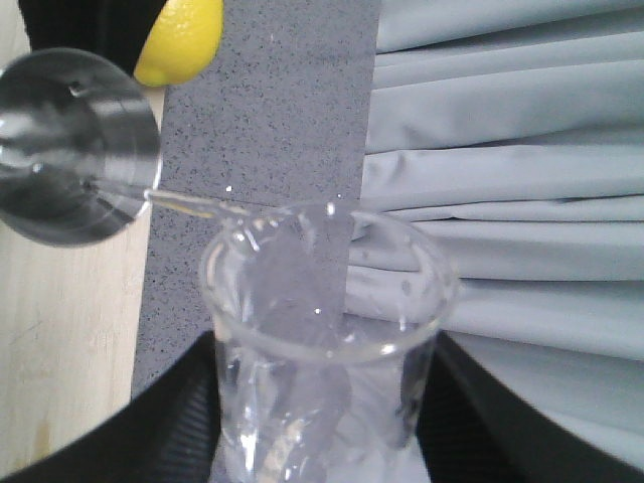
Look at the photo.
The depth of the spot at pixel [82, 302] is 0.305 m.
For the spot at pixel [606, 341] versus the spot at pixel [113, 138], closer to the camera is the spot at pixel [113, 138].
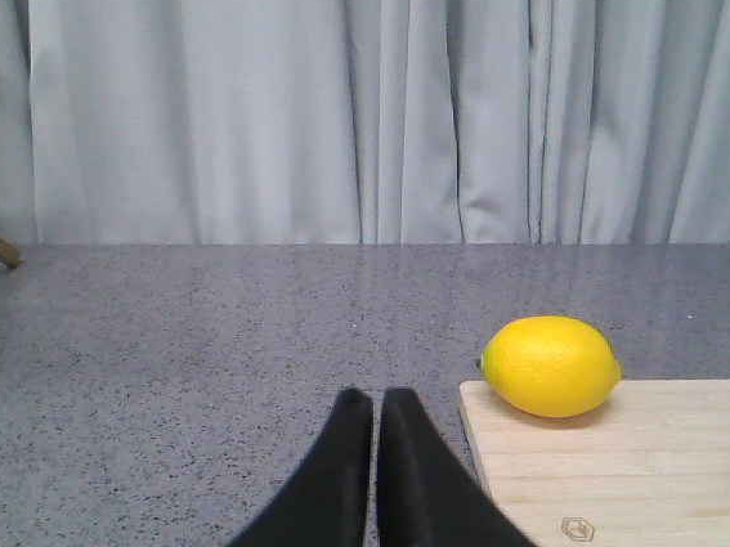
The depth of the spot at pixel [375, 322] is 0.576 m.
